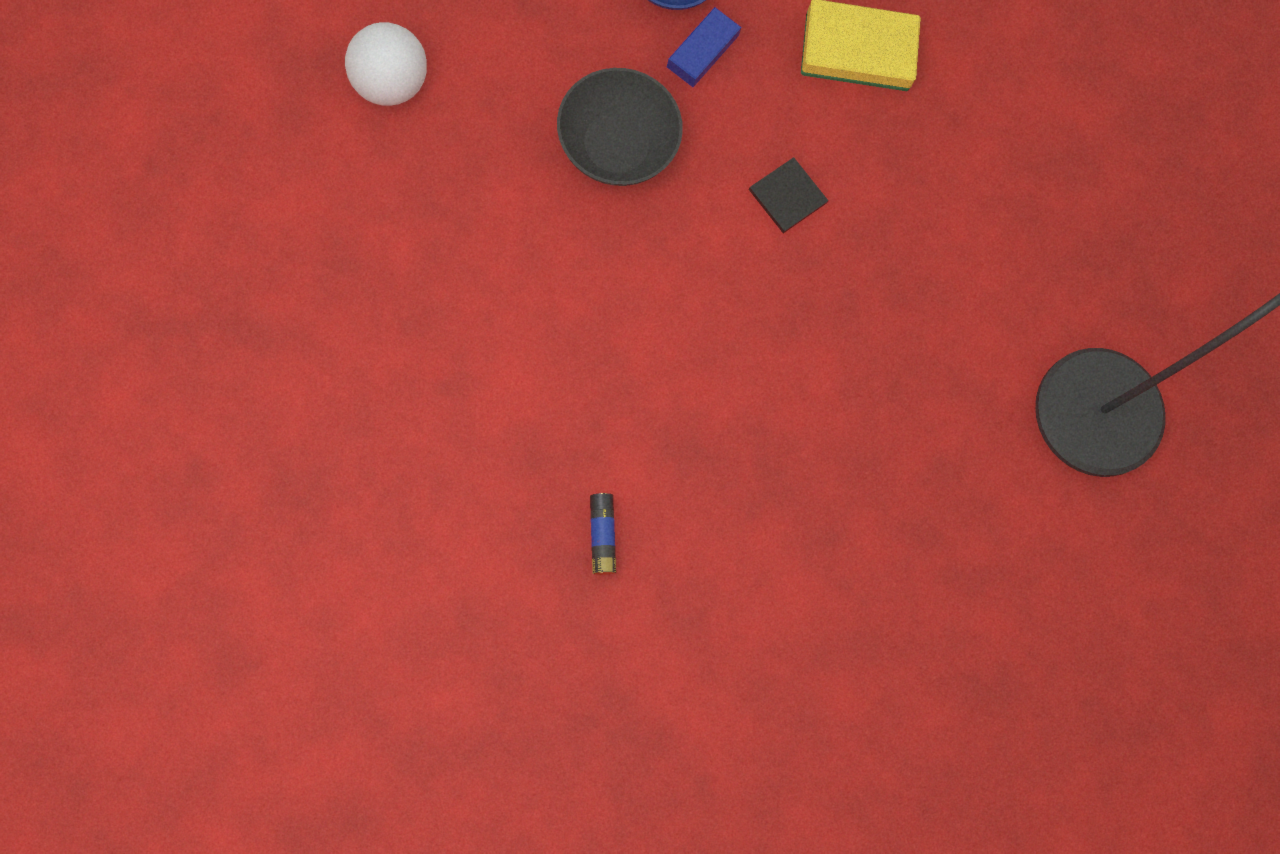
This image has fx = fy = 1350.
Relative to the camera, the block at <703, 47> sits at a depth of 4 feet.
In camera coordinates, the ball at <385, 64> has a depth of 4 feet.
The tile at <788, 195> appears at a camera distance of 4 feet.
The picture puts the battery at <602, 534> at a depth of 4 feet.
